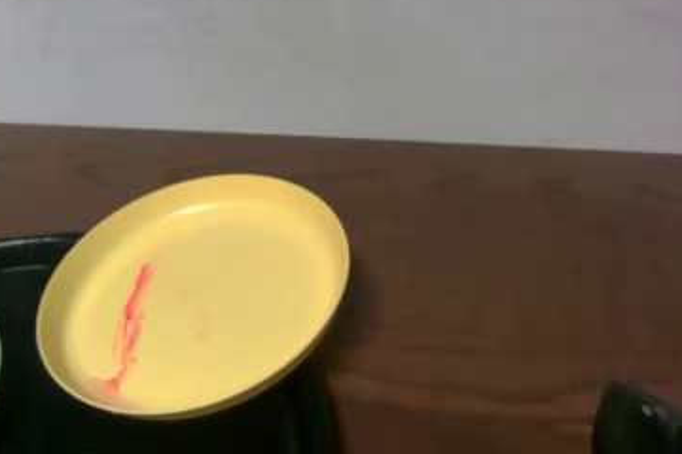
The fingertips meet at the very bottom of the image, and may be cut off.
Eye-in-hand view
the yellow plate at <199, 292> L/R of the gripper: left
depth to the yellow plate at <199, 292>: 367 millimetres
